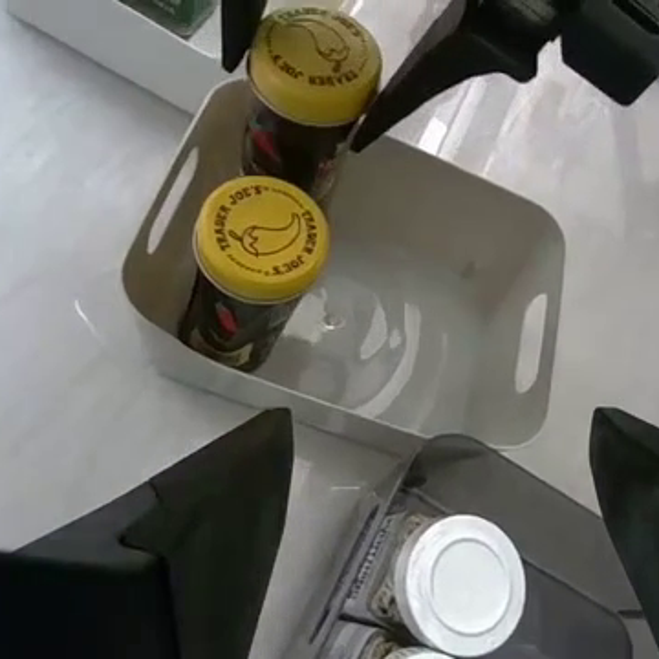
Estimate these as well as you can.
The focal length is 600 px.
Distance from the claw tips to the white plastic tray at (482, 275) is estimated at 267 mm.
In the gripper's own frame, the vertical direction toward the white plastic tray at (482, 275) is down.
